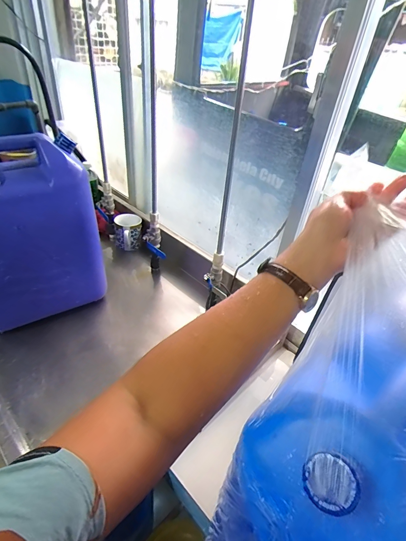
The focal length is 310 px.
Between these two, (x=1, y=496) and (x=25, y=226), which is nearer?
(x=1, y=496)

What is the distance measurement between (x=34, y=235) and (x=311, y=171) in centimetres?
57.3

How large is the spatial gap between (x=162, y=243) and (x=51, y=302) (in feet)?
1.148

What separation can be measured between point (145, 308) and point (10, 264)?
1.501 ft

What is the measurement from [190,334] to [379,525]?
18.7 cm

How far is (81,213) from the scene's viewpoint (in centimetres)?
67.7

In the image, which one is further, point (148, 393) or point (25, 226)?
point (25, 226)

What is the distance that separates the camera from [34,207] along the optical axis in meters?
0.600

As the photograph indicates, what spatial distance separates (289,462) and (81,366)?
1.908 ft

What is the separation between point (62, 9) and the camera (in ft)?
4.657

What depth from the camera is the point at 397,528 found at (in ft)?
0.663

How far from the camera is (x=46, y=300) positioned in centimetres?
73.9

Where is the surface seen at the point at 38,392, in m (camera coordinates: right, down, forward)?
(-0.344, 0.256, 0.644)

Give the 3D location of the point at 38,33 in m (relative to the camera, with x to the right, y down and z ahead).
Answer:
(-0.716, -1.033, 1.342)

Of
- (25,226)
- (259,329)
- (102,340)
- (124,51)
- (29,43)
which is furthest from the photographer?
(29,43)

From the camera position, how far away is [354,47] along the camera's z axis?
1.591 ft

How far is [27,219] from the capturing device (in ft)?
1.986

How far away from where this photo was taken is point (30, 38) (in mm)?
1348

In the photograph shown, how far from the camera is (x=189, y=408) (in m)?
0.258

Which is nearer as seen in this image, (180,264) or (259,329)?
(259,329)

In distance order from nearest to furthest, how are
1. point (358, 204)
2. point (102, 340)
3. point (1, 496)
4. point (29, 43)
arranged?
1. point (1, 496)
2. point (358, 204)
3. point (102, 340)
4. point (29, 43)

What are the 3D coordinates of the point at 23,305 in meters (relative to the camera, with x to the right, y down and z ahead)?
(-0.418, 0.081, 0.718)

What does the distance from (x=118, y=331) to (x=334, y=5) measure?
792 mm
